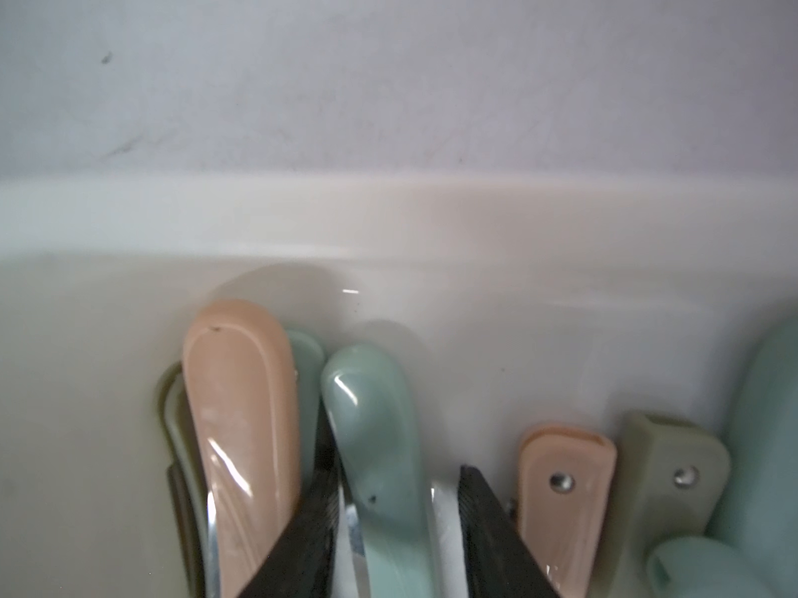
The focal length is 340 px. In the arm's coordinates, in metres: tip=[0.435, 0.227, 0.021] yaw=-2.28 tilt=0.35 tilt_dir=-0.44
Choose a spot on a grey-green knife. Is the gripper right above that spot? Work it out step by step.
Grey-green knife: at (371, 414)
Where the gripper would land: (400, 490)
Error right in the image ≈ -0.006 m
Error up in the image ≈ 0.024 m
Image right, in the arm's axes = (cos(yaw), sin(yaw)) = (cos(-2.28), sin(-2.28)) = (-0.651, -0.759)
Image up, in the arm's axes = (-sin(yaw), cos(yaw)) = (0.759, -0.651)
Move = error right × image right + error up × image up = -0.006 × (-0.651, -0.759) + 0.024 × (0.759, -0.651) = (0.022, -0.011) m
Target = tip + move = (0.435, 0.227) + (0.022, -0.011) = (0.457, 0.216) m
Distance to move = √(0.022² + (-0.011)²) = 0.025 m
Lined up (within 0.02 m)? 0.025 ≥ 0.02, so no
